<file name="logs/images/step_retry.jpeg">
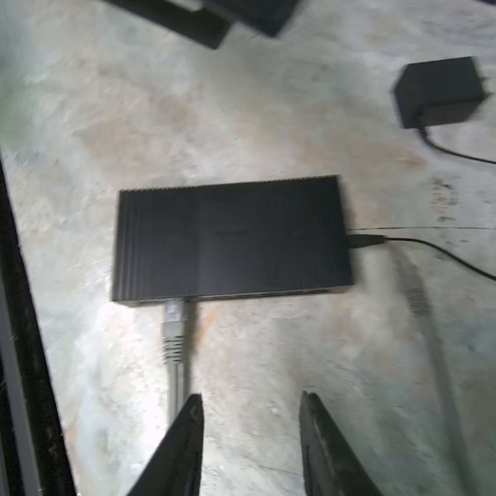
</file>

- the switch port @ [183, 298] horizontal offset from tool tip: Left: 0.038 m.
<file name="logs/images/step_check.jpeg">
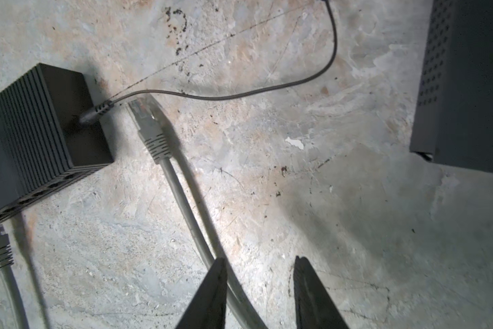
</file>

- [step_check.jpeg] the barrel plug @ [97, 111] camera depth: 0.144 m.
